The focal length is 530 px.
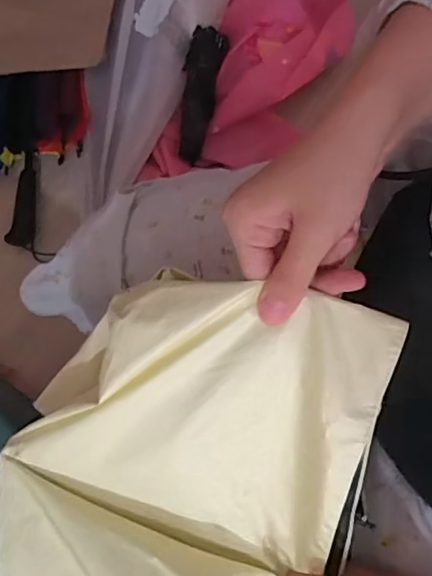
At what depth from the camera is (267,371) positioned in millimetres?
309

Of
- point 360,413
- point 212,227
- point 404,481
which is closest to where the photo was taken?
point 360,413

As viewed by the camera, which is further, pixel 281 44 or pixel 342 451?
pixel 281 44

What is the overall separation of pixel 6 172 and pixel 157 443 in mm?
662

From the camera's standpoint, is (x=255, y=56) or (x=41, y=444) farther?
(x=255, y=56)

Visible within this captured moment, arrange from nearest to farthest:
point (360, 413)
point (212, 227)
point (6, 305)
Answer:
1. point (360, 413)
2. point (212, 227)
3. point (6, 305)

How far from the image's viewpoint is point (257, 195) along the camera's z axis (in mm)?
277

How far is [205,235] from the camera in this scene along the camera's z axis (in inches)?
18.07

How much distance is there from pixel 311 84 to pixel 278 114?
7.2 cm

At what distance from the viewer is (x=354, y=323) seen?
29.4 cm

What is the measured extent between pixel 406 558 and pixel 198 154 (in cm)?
65.2

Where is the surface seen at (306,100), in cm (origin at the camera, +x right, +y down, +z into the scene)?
(14.9, -30.8, 84.2)

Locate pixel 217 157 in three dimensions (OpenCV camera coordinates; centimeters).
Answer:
(0.3, -22.1, 87.3)

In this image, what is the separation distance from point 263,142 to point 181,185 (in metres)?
0.399

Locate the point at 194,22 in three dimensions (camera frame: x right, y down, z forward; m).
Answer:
(-0.037, -0.458, 0.860)

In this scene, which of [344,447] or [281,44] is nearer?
[344,447]

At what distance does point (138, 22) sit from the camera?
2.664ft

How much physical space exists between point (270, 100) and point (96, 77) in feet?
0.930

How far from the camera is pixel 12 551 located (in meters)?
0.315

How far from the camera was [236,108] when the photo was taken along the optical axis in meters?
0.852

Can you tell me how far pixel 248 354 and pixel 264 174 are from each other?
0.101m

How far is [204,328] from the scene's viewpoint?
297 millimetres

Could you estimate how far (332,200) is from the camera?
267mm
